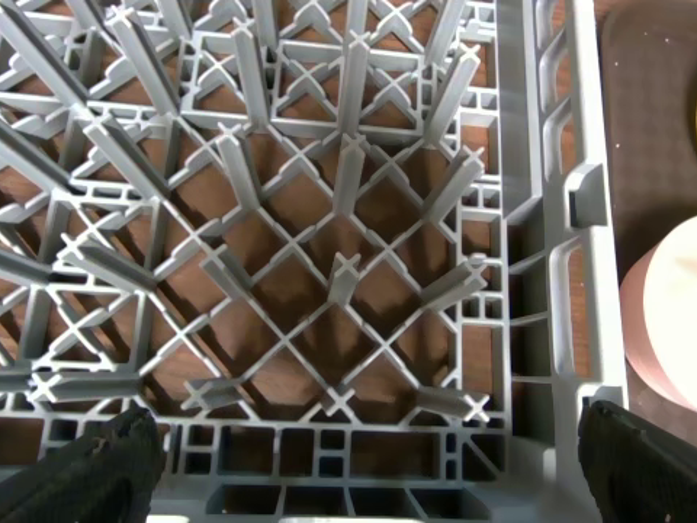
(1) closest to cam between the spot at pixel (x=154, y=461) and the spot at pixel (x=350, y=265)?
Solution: the spot at pixel (x=154, y=461)
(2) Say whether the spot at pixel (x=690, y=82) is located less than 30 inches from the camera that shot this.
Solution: yes
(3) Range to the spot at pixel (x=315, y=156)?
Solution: ~11.6 inches
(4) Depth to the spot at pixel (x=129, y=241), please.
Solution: ~10.9 inches
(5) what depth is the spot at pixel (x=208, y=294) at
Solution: ~10.8 inches
